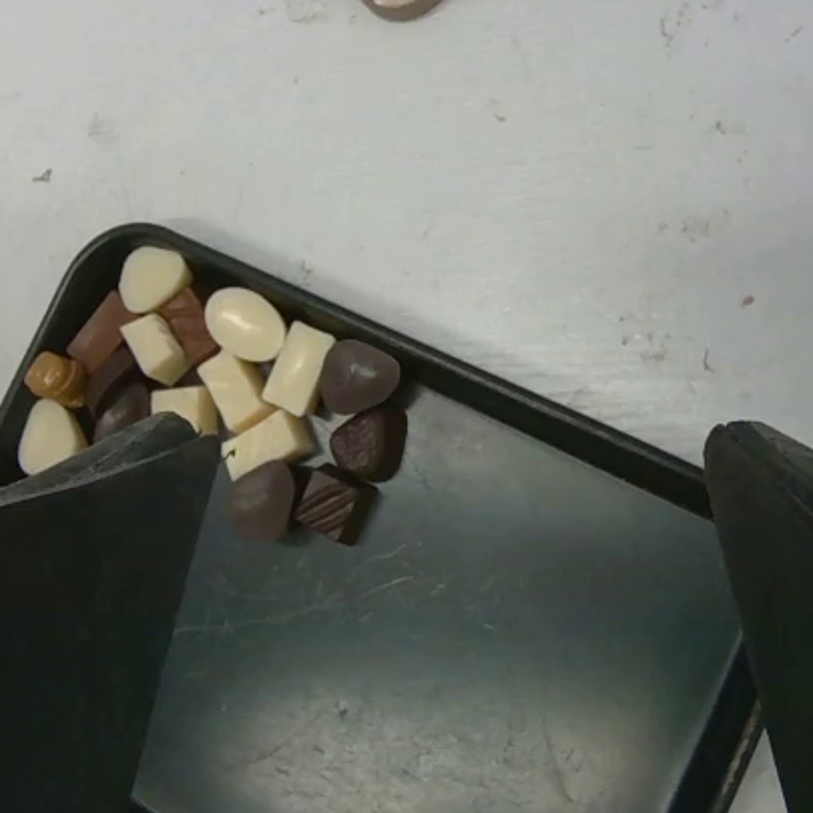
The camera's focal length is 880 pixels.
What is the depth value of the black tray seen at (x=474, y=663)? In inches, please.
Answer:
Looks like 13.4 in.
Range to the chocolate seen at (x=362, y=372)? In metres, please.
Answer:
Its depth is about 0.357 m.
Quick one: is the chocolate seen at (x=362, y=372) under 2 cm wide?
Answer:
No
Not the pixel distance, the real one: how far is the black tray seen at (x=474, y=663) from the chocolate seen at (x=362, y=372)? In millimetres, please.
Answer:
Approximately 123 mm.
